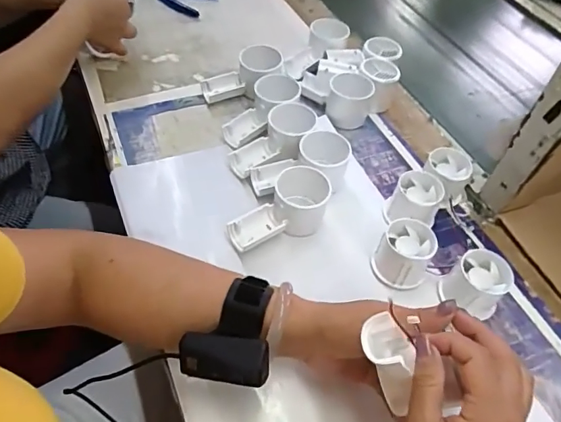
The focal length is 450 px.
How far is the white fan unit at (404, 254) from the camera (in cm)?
46.4
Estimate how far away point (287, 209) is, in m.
0.46
